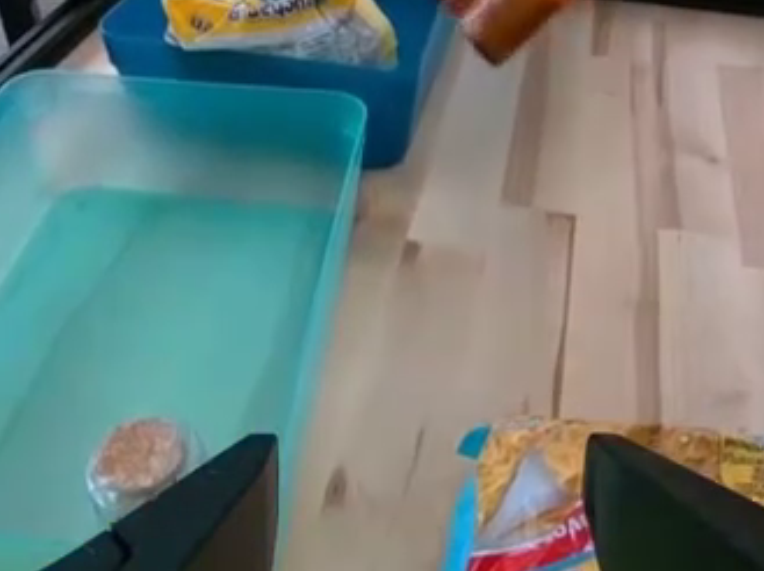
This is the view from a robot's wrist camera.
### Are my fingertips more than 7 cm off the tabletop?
Yes.

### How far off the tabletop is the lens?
26.7 cm.

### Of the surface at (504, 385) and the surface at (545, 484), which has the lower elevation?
The surface at (504, 385).

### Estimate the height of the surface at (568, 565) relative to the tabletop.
5.1 cm.

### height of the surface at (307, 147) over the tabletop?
3.7 cm.

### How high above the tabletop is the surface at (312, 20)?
7.9 cm.

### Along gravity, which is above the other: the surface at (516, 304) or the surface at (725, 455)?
The surface at (725, 455).

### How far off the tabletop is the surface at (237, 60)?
6.3 cm.

